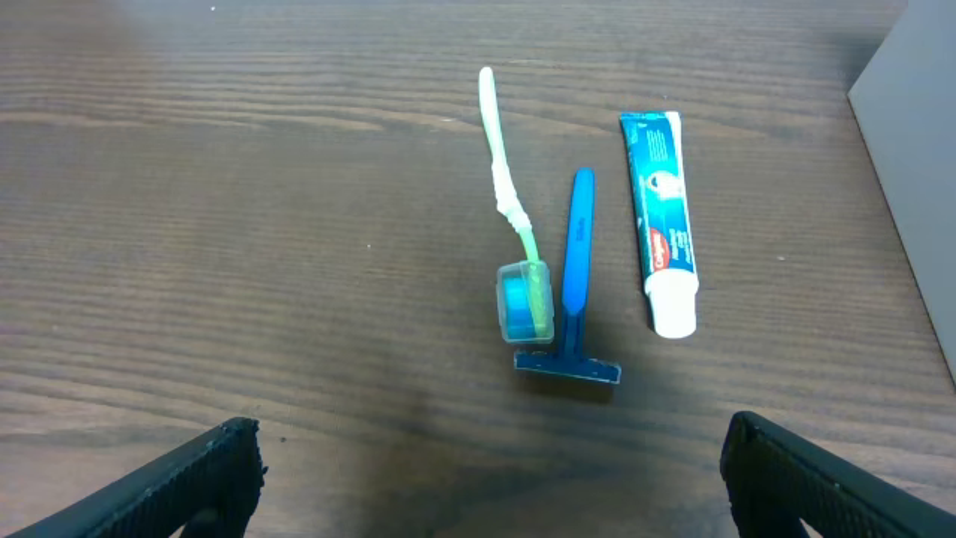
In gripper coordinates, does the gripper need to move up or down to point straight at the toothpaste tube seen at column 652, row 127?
Up
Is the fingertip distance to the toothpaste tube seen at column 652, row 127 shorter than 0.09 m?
No
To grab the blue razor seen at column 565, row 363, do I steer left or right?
Right
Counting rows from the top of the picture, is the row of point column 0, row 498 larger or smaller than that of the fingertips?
Larger
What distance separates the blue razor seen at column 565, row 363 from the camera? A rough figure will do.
About 0.19 m
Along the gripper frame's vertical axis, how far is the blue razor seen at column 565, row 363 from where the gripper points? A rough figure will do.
Down: 0.05 m
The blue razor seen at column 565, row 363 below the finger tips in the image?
No
